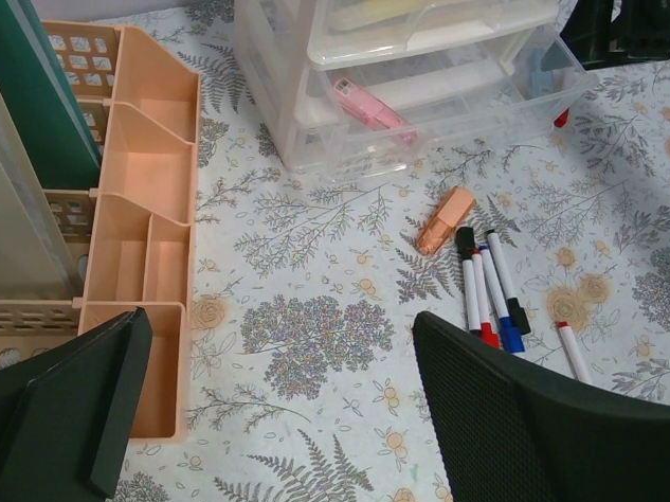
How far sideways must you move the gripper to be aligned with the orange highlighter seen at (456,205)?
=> 16.8 cm right.
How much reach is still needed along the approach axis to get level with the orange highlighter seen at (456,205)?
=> 24.2 cm.
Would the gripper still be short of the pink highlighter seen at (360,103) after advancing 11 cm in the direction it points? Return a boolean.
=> True
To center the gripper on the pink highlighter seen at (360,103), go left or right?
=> Right.
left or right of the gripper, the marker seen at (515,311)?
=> Right.
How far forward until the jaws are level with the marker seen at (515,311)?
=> 14.3 cm.
